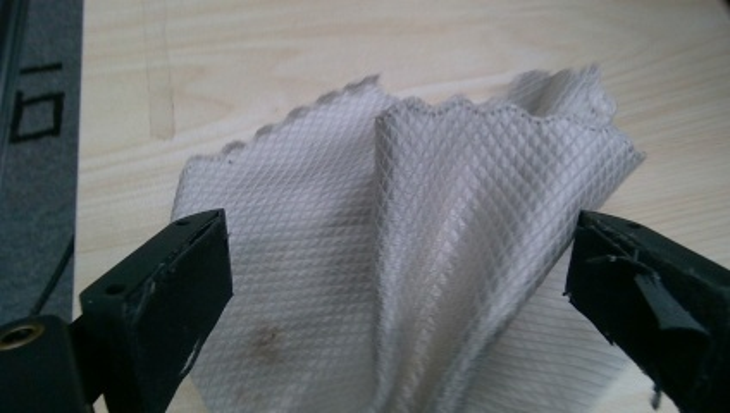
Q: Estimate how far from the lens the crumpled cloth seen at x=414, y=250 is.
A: roughly 3.7 inches
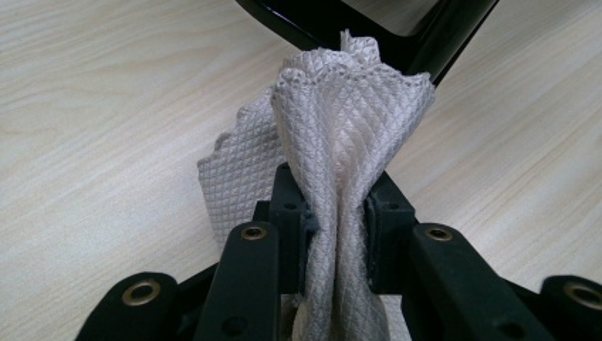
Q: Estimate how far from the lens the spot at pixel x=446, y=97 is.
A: roughly 7.4 inches
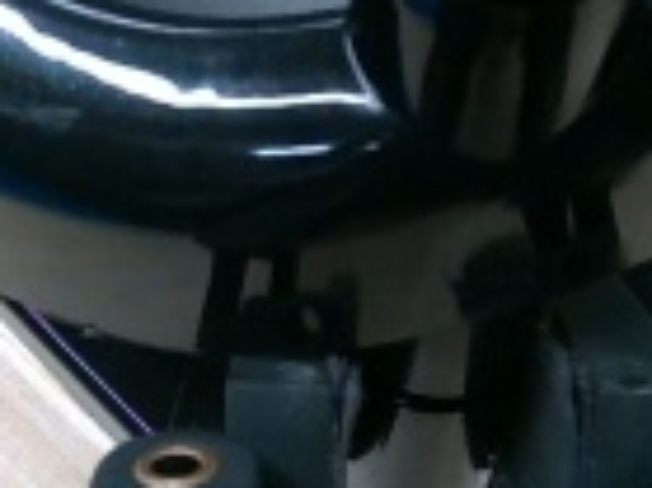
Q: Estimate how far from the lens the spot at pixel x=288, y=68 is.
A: roughly 2.5 inches
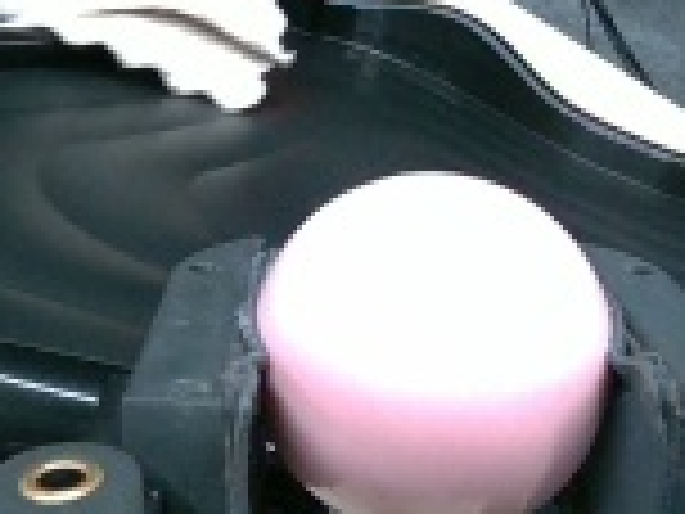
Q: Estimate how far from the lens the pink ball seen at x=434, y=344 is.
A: roughly 3.0 inches
